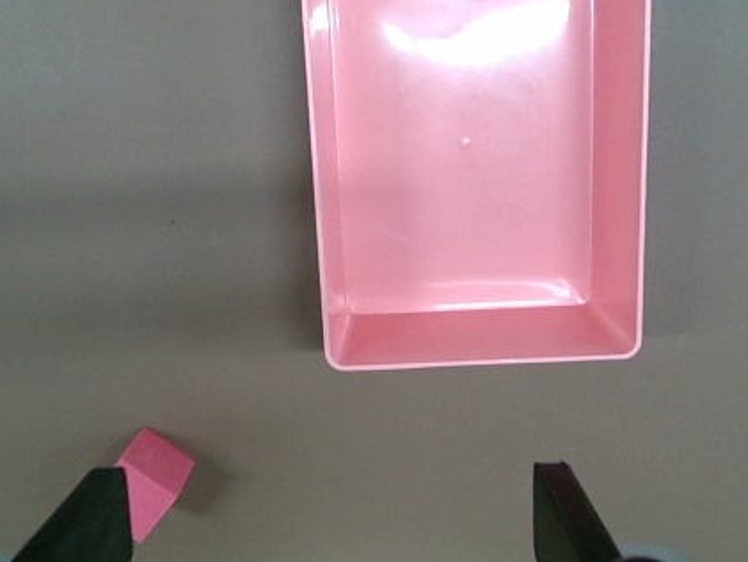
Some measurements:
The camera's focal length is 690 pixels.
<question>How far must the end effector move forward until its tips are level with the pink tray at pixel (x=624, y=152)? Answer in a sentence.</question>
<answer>In the pointing direction, the distance still to close between the jaws and the pink tray at pixel (x=624, y=152) is 37.3 cm.</answer>
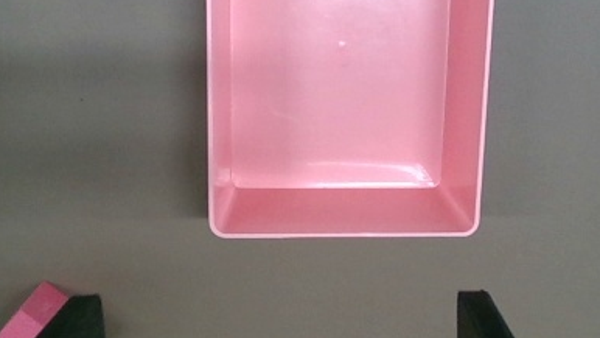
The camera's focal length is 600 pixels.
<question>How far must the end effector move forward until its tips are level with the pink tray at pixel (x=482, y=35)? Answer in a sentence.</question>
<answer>In the pointing direction, the distance still to close between the jaws and the pink tray at pixel (x=482, y=35) is 37.2 cm.</answer>
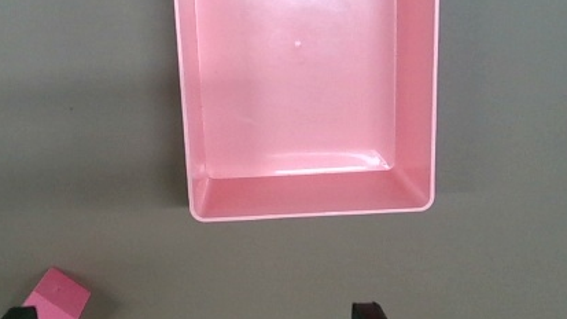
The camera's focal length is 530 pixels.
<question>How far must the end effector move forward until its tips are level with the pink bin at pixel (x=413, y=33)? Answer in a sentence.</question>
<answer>In the pointing direction, the distance still to close between the jaws and the pink bin at pixel (x=413, y=33) is 38.7 cm.</answer>
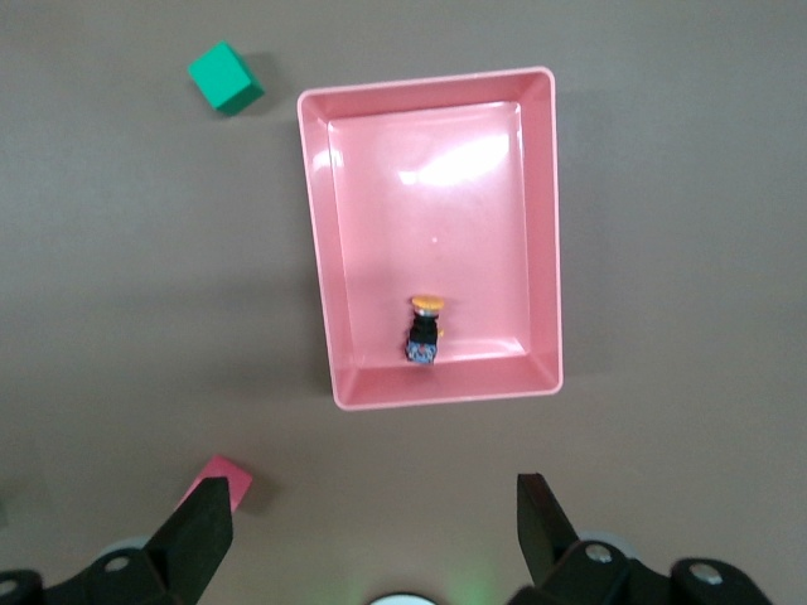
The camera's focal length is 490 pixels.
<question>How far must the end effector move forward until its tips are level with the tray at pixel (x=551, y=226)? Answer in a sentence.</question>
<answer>In the pointing direction, the distance still to close between the jaws and the tray at pixel (x=551, y=226) is 33.5 cm.</answer>
